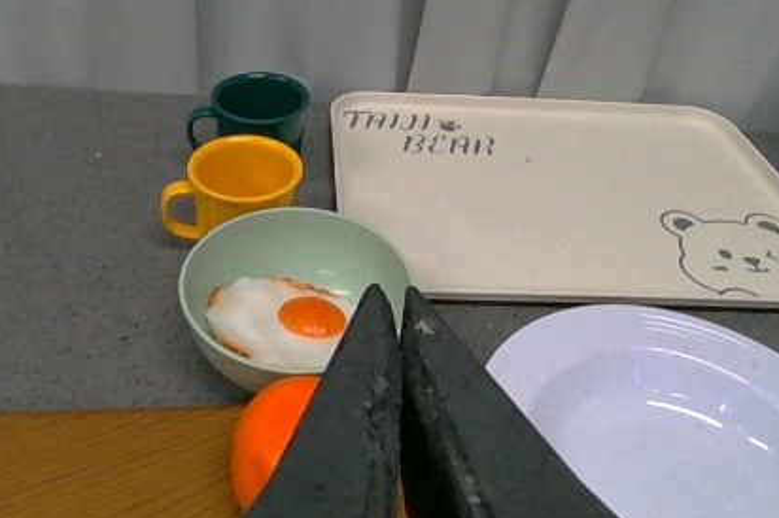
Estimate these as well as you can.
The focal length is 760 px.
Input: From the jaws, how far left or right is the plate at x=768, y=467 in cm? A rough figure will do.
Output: right 23
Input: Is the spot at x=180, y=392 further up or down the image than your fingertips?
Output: down
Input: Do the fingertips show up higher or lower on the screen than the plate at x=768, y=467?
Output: higher
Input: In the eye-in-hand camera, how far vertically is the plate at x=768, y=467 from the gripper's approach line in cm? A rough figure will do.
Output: down 27
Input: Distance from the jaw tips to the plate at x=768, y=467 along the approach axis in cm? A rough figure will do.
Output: 19
